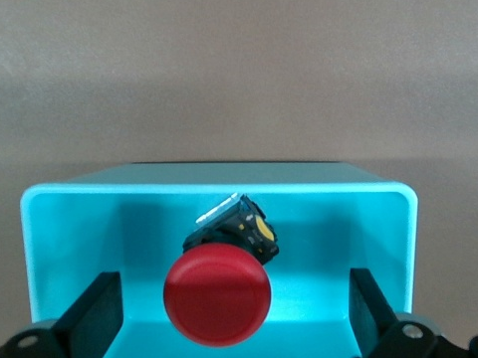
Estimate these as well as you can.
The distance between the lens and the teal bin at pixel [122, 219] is 8.7 inches.
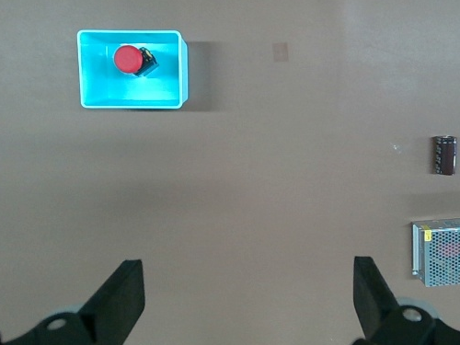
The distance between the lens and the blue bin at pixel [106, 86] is 22.5 inches.
